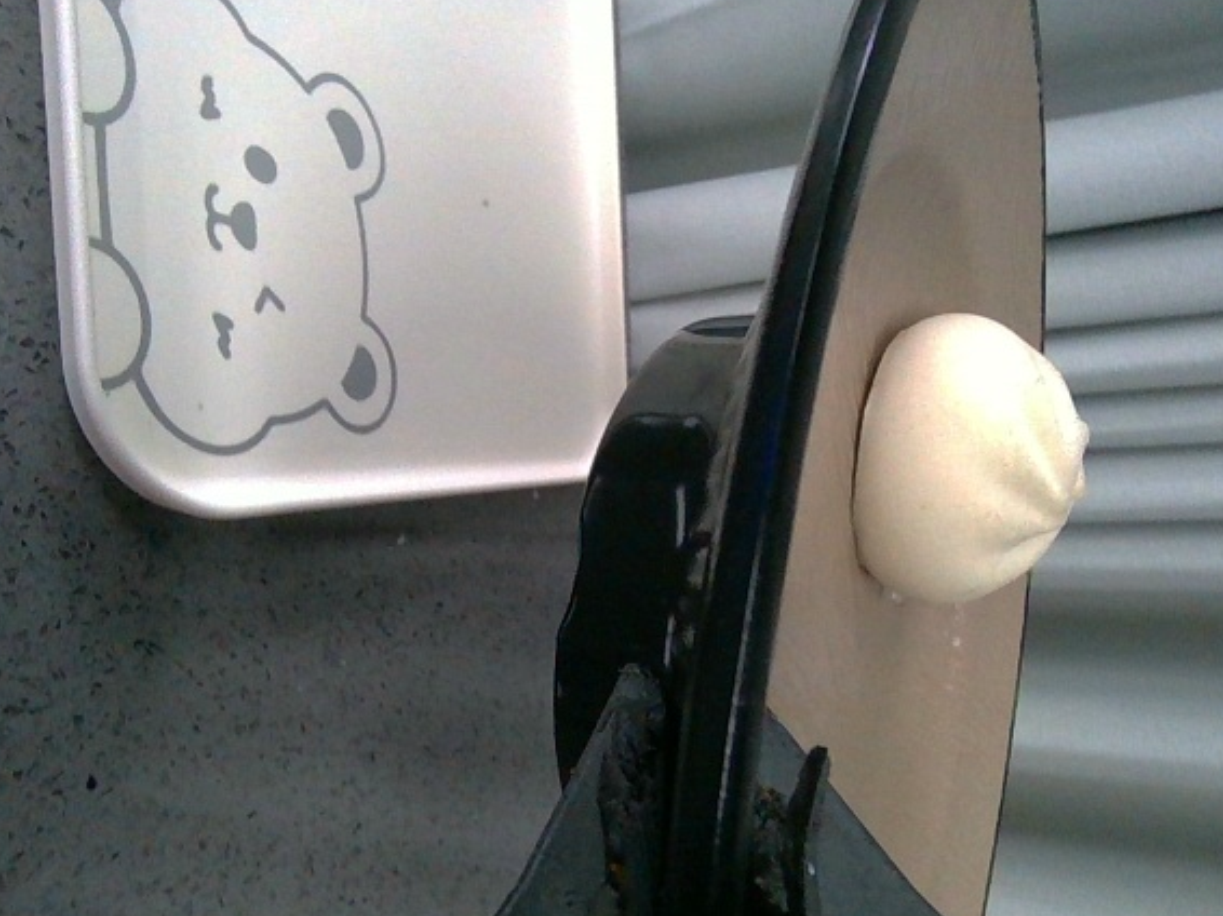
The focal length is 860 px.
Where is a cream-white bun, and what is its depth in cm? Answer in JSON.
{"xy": [973, 435], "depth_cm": 15.1}
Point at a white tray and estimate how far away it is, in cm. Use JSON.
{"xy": [340, 182], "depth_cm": 24.9}
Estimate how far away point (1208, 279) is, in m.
0.342
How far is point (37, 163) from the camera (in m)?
0.171
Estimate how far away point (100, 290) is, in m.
0.176
